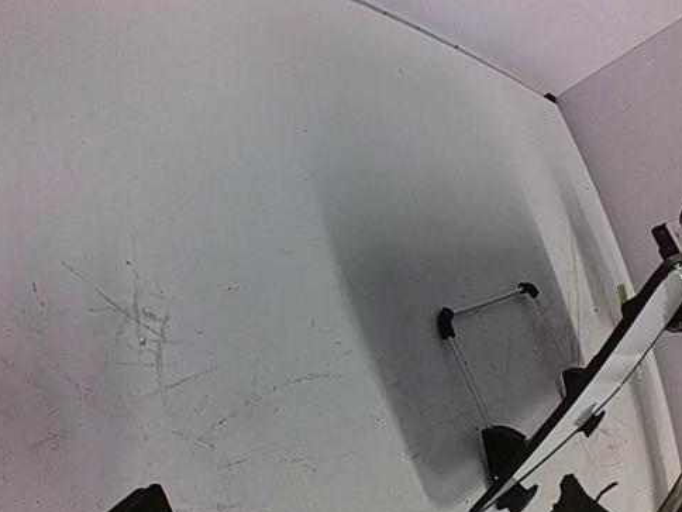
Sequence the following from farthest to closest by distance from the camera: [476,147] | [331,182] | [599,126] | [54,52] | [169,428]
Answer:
[599,126], [476,147], [331,182], [54,52], [169,428]

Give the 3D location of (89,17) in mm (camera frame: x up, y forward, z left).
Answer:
(171, 284, 181)

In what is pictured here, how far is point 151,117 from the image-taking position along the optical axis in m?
0.287

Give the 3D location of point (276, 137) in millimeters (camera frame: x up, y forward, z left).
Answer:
(87, 345, 47)

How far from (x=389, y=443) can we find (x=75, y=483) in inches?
7.64

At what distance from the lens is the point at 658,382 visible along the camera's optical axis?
25.27 inches

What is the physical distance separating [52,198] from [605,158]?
854 millimetres

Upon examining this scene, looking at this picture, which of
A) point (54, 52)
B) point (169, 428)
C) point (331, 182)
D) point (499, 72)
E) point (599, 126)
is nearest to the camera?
point (169, 428)

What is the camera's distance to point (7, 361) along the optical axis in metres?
0.186

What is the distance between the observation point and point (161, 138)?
28.5 cm

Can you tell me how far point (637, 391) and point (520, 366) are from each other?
0.314 m

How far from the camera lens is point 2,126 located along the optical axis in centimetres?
22.2

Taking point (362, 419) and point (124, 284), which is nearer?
point (124, 284)

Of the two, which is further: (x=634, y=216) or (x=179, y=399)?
(x=634, y=216)

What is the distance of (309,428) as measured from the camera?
0.268 m

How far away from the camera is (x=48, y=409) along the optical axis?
0.190m

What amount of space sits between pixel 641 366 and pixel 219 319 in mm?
645

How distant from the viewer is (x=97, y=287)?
0.747 feet

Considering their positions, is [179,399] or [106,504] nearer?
[106,504]

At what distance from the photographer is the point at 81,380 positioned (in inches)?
8.08

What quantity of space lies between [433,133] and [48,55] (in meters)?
0.364

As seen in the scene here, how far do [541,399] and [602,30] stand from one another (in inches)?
24.67

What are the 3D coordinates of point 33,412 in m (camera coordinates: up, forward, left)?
(-0.071, 0.185, 0.145)
